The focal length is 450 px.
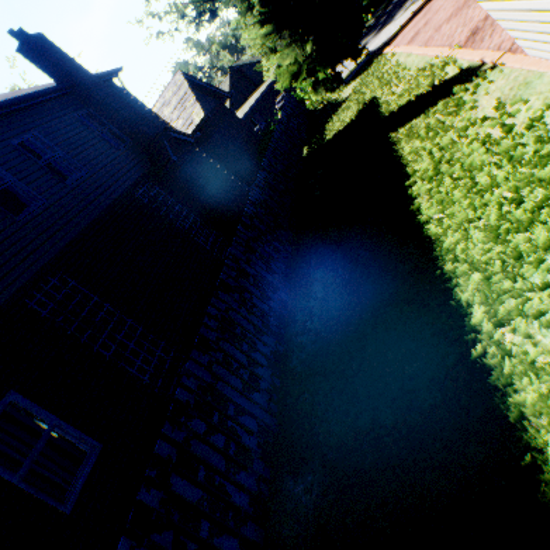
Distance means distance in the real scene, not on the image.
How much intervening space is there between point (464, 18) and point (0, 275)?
10875 mm

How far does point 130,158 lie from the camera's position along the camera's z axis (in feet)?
42.7

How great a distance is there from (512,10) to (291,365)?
15.8 feet

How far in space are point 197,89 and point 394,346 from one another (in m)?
20.4

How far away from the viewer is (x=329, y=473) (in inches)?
154

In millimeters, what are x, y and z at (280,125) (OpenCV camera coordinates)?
(181, -5185, 15071)

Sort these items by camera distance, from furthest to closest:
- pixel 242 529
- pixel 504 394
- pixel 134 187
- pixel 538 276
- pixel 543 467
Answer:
pixel 134 187 → pixel 242 529 → pixel 538 276 → pixel 504 394 → pixel 543 467

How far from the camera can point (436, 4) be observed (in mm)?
13836

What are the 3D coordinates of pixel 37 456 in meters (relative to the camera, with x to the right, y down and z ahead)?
(-3.28, 2.46, 6.42)

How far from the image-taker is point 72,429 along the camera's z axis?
692 cm

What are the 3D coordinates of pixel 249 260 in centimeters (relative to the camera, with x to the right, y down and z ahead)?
(-42, -26, 735)

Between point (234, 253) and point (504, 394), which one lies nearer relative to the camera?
point (504, 394)

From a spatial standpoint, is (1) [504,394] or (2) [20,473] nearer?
(1) [504,394]

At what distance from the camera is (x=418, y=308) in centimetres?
404

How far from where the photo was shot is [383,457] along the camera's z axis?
10.6ft

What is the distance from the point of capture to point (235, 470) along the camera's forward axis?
14.8 ft

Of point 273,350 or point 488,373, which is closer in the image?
point 488,373

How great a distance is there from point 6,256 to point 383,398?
23.6 ft

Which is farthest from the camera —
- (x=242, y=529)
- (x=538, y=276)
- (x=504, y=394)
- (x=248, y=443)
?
(x=248, y=443)

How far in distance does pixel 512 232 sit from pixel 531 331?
0.95 m

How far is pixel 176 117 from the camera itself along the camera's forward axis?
63.6ft

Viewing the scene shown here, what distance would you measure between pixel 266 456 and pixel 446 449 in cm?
238

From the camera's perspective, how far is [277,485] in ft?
15.1
